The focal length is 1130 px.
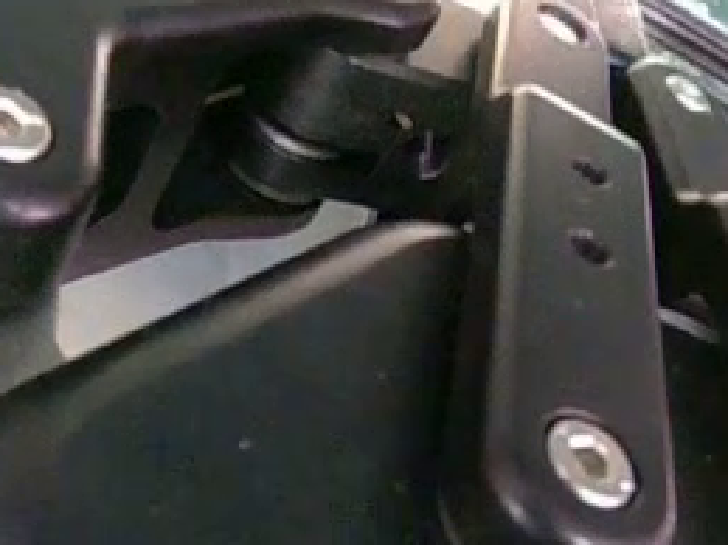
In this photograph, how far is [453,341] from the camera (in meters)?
0.077

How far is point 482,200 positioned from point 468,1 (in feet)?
0.135

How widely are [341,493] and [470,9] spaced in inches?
2.78

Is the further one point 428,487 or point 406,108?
point 406,108

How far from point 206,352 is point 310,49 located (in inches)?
1.70

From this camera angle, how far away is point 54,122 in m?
0.075

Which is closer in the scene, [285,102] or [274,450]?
[274,450]

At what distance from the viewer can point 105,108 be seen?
88 mm

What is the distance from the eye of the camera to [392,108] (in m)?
0.107

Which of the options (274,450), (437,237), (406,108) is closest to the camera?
(274,450)

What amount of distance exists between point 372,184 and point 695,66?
0.098 m

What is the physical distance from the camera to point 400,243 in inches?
3.29

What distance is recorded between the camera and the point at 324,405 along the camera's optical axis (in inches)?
2.64

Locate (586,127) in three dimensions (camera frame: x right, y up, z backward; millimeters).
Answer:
(19, 12, -97)

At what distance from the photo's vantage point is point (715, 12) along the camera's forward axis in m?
0.184

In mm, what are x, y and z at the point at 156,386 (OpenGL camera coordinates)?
(-12, -6, -63)

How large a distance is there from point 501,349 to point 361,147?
44 millimetres

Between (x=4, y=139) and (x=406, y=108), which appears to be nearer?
(x=4, y=139)

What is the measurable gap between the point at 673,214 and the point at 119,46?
0.050 meters

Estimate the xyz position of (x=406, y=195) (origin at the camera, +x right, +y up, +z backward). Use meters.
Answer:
(0.004, 0.007, -0.111)

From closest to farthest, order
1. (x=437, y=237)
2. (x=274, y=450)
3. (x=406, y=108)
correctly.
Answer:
1. (x=274, y=450)
2. (x=437, y=237)
3. (x=406, y=108)

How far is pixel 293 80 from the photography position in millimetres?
104

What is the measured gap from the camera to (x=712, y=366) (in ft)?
0.286
